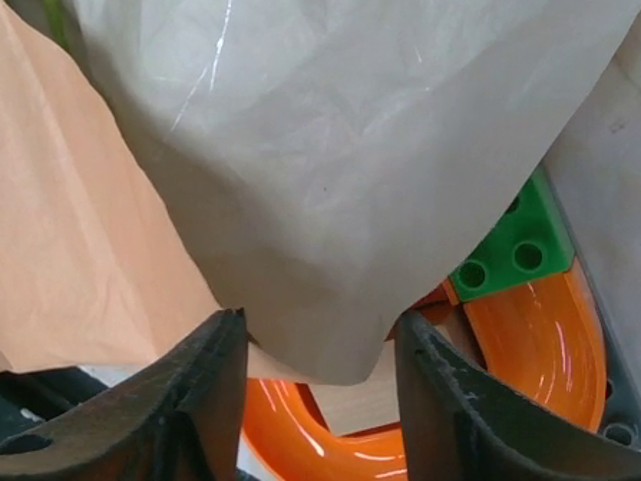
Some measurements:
If I'm looking through this camera, how far away is the spot at (466, 173)? (in meters) 0.159
Can you measure the spot at (514, 338) to the spot at (73, 480)? (in meters) 0.144
Which is farther from the spot the photo was taken from, the spot at (260, 283) or the spot at (73, 480)? spot at (260, 283)
Quick one: depth of the spot at (633, 185)? (in meters) 0.174
What's the spatial distance between the spot at (633, 185) and the spot at (466, 173)? (in meters) 0.054
Need depth of the spot at (514, 338) from the camera. (in meters) 0.173
